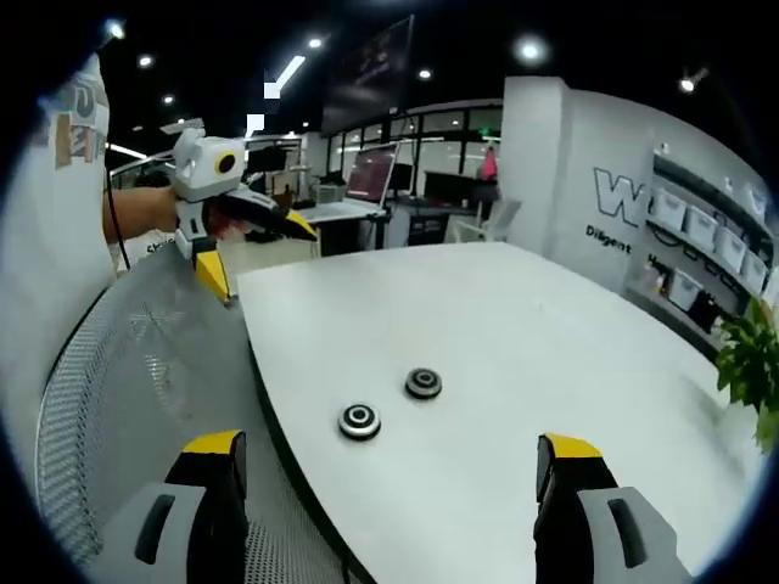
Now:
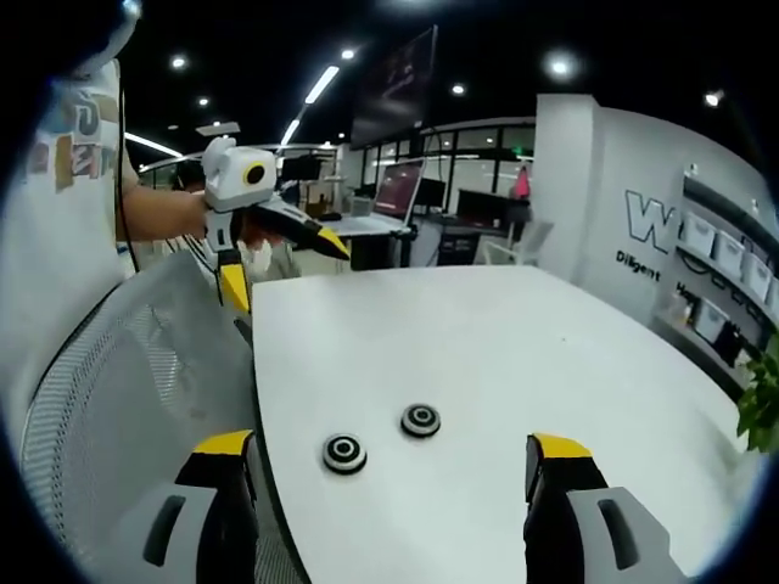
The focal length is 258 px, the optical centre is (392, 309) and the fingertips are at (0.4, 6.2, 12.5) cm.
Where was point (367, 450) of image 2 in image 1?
[380, 415]
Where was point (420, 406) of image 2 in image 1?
[422, 371]
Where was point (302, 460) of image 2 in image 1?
[320, 430]
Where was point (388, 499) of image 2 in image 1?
[407, 460]
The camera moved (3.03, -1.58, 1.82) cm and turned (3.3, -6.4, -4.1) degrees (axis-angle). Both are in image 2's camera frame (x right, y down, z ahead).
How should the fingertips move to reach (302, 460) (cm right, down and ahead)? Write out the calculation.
Same point in image 1: (320, 430)
Lens distortion: too large to triangulate
Depth by eye ≈ 21.2 cm
Right of the camera ≈ -8.9 cm
Down from the camera ≈ 15.0 cm
Offset = (right, down, depth) - fingertips = (-8.9, 15.0, 21.2) - (0.4, 6.2, 12.5) = (-9.3, 8.8, 8.7) cm
Would closing now pinch that exact spot? no
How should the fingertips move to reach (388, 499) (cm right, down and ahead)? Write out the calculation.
Same point in image 1: (407, 460)
Lens distortion: noticeable, but triangulation still works here
Without the rotation = (407, 460) rotated by (-3.3, 6.4, 4.1) degrees = (425, 484)
Shift in x = 425 - 388 = 37 px
Pixels from centre = 425 - 392 = 33 px
Depth = (focal length × move right - pixels from centre × move ahead) / shift = (258 × 3.03 - 33 × 1.82) / 37 = (781.74 - 60.06) / 37 = 721.68 / 37 = 19.5 cm
Right of the camera ≈ -0.3 cm
Down from the camera ≈ 18.0 cm
Offset = (right, down, depth) - fingertips = (-0.3, 18.0, 19.5) - (0.4, 6.2, 12.5) = (-0.7, 11.8, 7.0) cm
Would closing now pinch that exact spot? no
